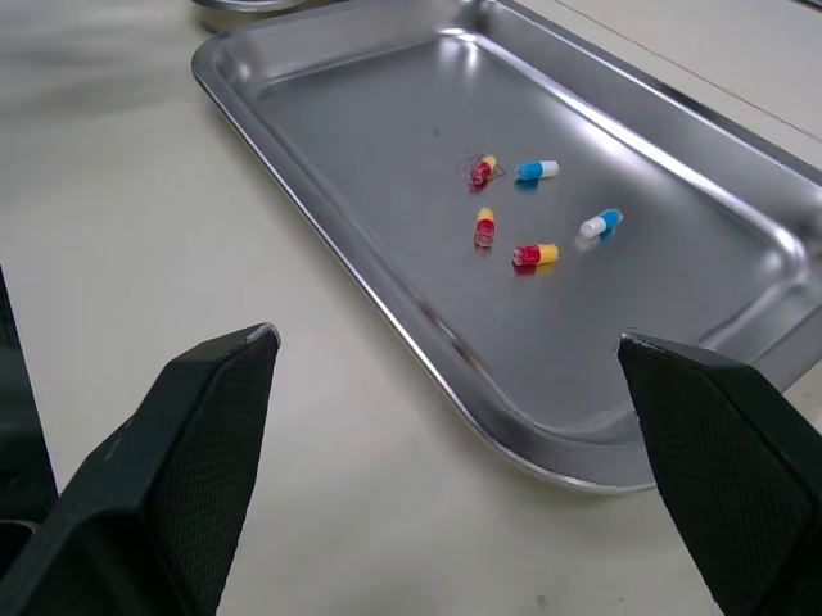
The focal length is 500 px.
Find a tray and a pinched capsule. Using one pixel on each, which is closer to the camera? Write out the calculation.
Tray: at (366, 102), depth ≈ 28.4 cm
Pinched capsule: at (541, 253), depth ≈ 20.8 cm
Depths: 20.8 < 28.4
Closer to the camera: pinched capsule
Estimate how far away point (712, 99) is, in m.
0.310
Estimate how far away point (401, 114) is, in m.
0.278
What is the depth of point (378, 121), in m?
0.273
